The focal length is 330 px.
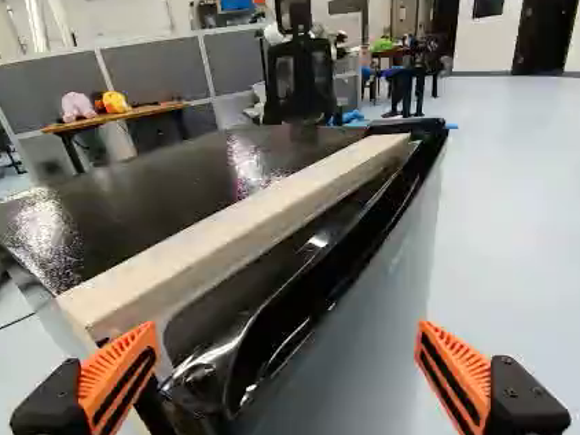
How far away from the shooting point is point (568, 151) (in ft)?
8.65

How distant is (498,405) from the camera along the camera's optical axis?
0.11 meters

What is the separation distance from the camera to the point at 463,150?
2965mm

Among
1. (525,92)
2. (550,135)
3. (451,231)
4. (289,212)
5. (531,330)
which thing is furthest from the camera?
(525,92)

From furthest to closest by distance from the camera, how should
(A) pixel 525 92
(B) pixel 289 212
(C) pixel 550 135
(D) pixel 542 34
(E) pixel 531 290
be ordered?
(D) pixel 542 34 → (A) pixel 525 92 → (C) pixel 550 135 → (E) pixel 531 290 → (B) pixel 289 212

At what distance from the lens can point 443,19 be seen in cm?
767.6

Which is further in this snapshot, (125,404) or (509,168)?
(509,168)

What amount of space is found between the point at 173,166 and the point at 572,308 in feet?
4.73

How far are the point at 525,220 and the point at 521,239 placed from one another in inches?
8.97

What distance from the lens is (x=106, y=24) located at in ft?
21.91

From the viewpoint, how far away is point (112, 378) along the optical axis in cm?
12.6

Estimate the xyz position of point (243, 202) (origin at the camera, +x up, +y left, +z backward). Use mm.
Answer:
(12, 40, -287)

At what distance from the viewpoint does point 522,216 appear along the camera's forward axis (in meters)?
1.81

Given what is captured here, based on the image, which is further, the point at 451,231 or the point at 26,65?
the point at 26,65

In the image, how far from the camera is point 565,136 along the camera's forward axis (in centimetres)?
298.0

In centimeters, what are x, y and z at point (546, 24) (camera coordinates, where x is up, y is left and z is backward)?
(321.0, -427.7, -586.7)

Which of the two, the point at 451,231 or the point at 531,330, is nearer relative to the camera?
the point at 531,330

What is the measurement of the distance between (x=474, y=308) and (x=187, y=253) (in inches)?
51.36

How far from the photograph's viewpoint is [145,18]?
6.93 metres

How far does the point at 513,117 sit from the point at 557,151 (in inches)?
50.61

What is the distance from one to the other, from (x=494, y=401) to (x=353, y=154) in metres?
0.30

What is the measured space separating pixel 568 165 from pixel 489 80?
484.8 cm

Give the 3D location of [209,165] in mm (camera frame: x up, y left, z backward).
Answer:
(62, 98, -409)
